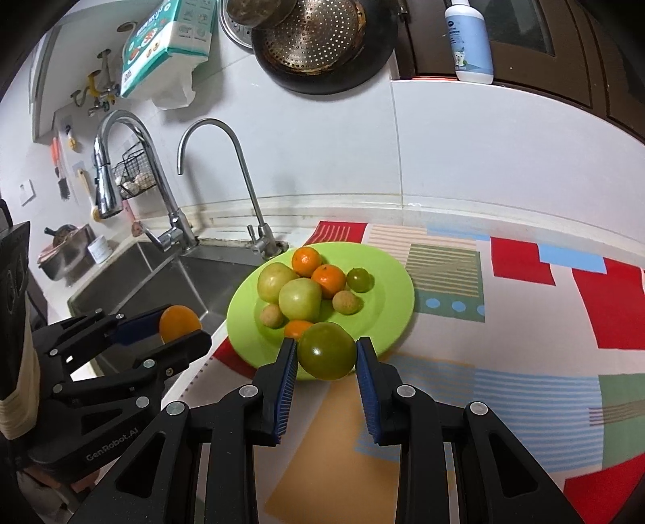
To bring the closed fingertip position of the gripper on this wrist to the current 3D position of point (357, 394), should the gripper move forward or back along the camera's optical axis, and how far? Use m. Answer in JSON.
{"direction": "forward", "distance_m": 0.070}

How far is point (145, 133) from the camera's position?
363 millimetres

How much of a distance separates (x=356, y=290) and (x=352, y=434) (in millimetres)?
164

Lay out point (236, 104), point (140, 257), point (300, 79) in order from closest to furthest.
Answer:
1. point (300, 79)
2. point (236, 104)
3. point (140, 257)

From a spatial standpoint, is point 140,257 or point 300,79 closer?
point 300,79

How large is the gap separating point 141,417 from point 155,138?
73.4 centimetres

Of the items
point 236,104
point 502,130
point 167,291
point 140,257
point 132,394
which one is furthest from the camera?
point 140,257

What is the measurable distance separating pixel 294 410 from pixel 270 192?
415 mm

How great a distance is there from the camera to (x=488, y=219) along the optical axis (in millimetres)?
317

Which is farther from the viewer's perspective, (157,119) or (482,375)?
(157,119)

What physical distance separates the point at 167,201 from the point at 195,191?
4.23 inches

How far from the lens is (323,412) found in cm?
19.2

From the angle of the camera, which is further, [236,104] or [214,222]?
[214,222]

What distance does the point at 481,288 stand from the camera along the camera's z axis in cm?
26.6

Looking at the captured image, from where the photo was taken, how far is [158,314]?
0.488 ft

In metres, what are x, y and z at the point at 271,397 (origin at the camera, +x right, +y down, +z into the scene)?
(-0.018, 0.039, 0.074)

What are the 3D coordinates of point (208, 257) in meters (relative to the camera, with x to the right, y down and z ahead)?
(-0.257, -0.044, 0.498)

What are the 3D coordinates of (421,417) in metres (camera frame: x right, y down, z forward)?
(0.028, 0.041, 0.060)

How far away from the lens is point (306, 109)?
33.6 cm

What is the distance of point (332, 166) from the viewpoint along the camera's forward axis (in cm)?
39.2

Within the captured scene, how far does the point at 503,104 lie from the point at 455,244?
0.229 m

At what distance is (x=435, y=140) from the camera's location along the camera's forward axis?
0.295 metres

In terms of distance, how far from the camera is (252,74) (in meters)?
0.315

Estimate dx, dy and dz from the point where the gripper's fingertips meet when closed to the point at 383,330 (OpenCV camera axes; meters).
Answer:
(0.054, 0.015, 0.105)

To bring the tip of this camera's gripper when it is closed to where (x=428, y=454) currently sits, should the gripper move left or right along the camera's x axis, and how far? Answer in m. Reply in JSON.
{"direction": "right", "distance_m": 0.024}

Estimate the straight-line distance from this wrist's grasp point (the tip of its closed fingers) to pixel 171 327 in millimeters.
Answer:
105

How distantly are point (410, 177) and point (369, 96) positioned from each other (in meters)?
0.143
